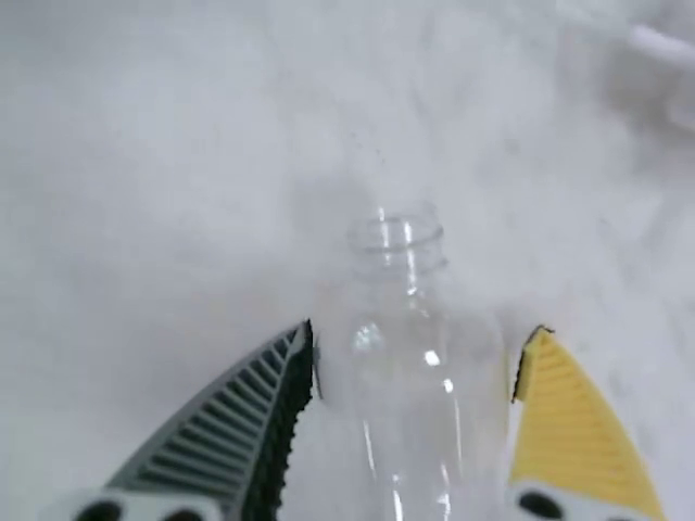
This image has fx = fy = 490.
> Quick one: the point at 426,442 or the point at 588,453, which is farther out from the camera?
The point at 426,442 is deeper.
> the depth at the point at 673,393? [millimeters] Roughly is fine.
Looks like 131 millimeters.
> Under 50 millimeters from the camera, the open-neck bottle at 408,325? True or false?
false
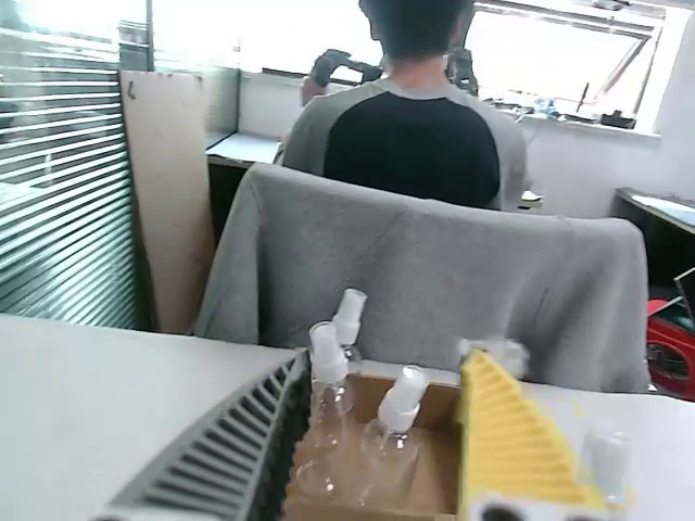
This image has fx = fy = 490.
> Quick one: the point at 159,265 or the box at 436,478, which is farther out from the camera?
The point at 159,265 is deeper.
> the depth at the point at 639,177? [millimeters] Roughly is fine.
Looks like 2258 millimeters.
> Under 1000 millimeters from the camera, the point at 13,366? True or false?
true
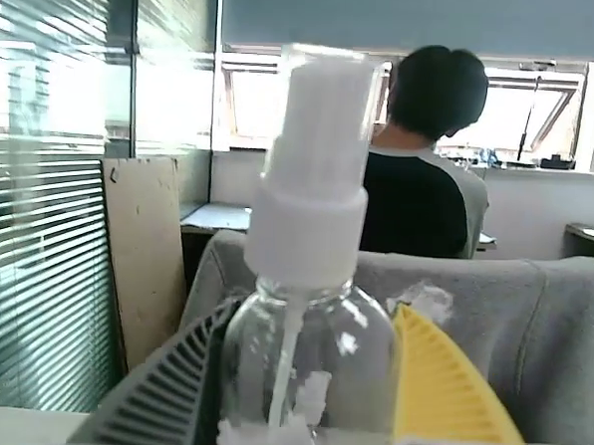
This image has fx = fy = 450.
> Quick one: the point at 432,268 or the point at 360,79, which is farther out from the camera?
The point at 432,268 is deeper.
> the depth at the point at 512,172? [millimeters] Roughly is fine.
Looks like 2195 millimeters.
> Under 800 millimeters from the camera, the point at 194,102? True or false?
false
